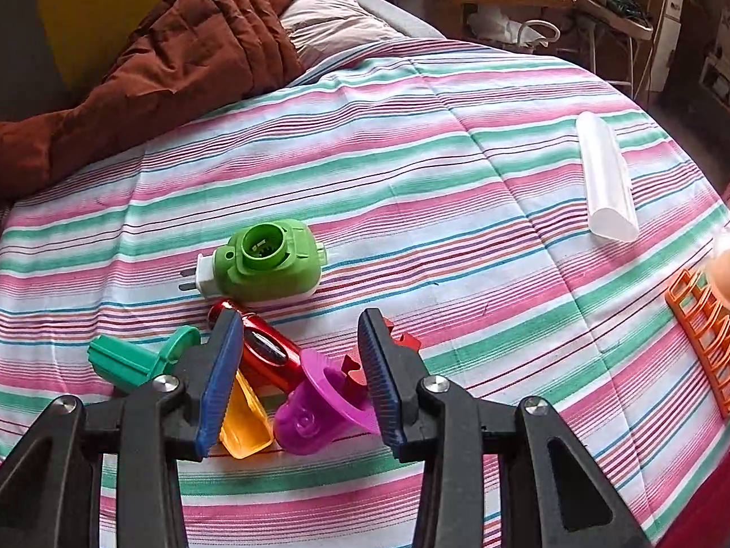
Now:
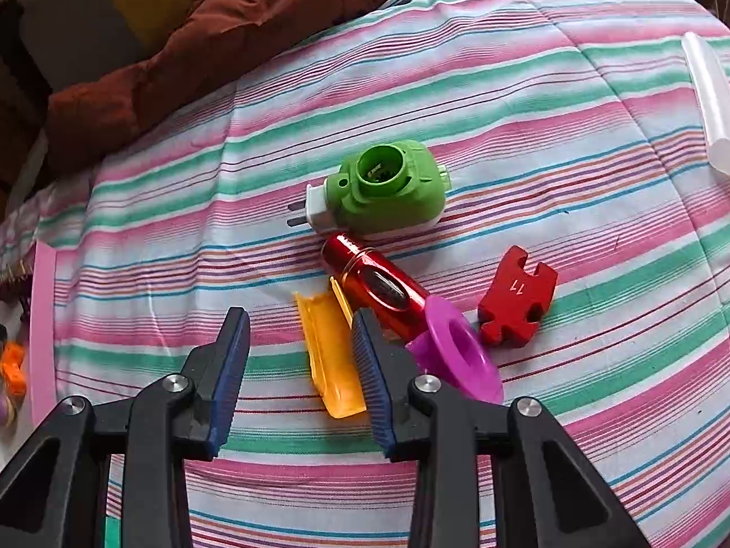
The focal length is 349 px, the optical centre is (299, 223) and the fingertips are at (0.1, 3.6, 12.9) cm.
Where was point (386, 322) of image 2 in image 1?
[267, 377]
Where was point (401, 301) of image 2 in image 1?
[280, 359]
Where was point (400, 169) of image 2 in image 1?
[279, 246]
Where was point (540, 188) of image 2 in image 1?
[413, 263]
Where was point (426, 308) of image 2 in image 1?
[304, 365]
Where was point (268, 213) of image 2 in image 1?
[162, 276]
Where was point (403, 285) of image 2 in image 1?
[282, 346]
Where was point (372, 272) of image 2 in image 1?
[253, 334]
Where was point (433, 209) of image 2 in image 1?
[308, 282]
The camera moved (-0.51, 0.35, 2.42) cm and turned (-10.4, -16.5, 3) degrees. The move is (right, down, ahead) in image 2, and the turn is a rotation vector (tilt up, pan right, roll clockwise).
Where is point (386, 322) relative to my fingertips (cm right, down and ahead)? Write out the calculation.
Same point in image 1: (267, 377)
Lens distortion: too large to triangulate
Depth ~ 15.3 cm
Right of the camera ~ 4.0 cm
Down from the camera ~ 4.6 cm
Offset = (right, down, depth) - fingertips = (4.0, 4.6, 15.3) - (0.1, 3.6, 12.9) = (3.9, 1.0, 2.4) cm
If I closed now, would that point be between the fingertips? no
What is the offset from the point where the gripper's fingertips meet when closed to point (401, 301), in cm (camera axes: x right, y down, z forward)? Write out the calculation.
Same point in image 1: (280, 359)
Lens distortion: too large to triangulate
Depth ~ 15.0 cm
Right of the camera ~ 4.6 cm
Down from the camera ~ 3.5 cm
Offset = (right, down, depth) - fingertips = (4.6, 3.5, 15.0) - (0.1, 3.6, 12.9) = (4.5, -0.1, 2.1) cm
If I closed now, would that point be between the fingertips? no
